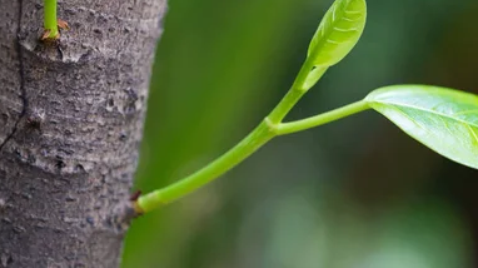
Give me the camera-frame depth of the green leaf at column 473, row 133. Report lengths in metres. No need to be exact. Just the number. 0.31
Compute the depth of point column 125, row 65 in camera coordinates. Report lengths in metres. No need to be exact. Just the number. 0.32
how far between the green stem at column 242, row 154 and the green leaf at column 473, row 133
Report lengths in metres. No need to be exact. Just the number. 0.06
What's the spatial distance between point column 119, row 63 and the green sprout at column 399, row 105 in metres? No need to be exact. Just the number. 0.08
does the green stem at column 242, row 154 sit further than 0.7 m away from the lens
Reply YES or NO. NO.
